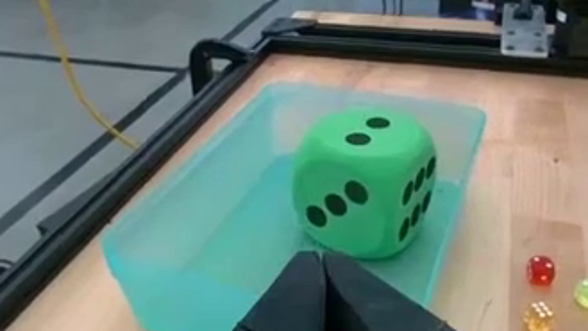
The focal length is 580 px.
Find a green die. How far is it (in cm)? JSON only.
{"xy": [365, 152], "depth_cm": 37.2}
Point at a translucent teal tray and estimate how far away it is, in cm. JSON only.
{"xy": [199, 246], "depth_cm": 42.1}
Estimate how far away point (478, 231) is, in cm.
42.2
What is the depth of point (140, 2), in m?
3.840
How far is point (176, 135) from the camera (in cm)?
54.8
